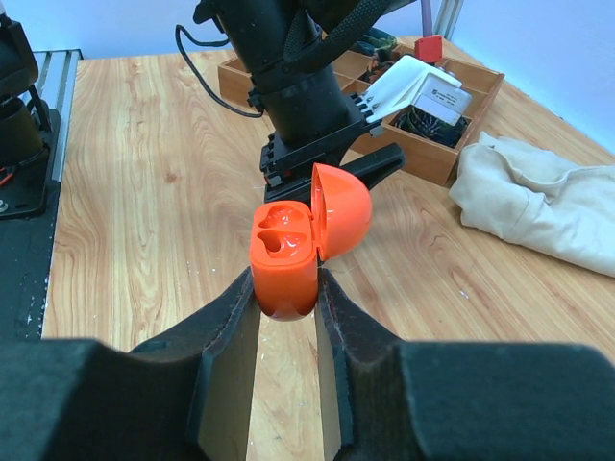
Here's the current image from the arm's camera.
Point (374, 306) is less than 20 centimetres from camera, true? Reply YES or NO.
NO
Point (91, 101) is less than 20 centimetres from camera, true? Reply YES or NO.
NO
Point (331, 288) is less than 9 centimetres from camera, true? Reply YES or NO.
NO
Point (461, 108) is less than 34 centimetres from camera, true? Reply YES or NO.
YES
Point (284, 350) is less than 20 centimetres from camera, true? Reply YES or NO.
NO
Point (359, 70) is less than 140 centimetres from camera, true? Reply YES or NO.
YES
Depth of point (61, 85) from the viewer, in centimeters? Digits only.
55.0
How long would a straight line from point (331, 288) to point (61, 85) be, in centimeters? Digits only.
61.4
